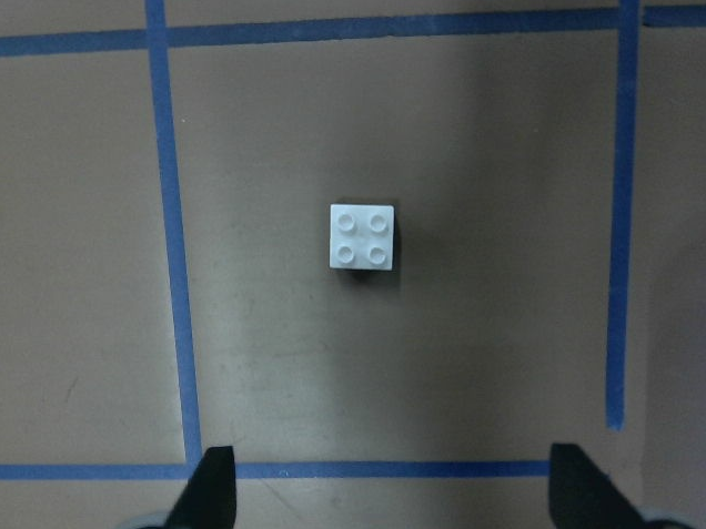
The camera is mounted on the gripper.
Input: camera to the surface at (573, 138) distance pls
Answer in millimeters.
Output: ~275 mm
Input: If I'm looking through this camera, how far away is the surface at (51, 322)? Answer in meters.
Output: ~0.311 m
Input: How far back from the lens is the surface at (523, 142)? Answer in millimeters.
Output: ~277 mm
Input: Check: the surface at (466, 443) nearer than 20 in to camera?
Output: yes
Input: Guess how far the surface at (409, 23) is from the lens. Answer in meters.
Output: ~0.272 m
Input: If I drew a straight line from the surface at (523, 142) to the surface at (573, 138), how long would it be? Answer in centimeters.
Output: ~2.6 cm
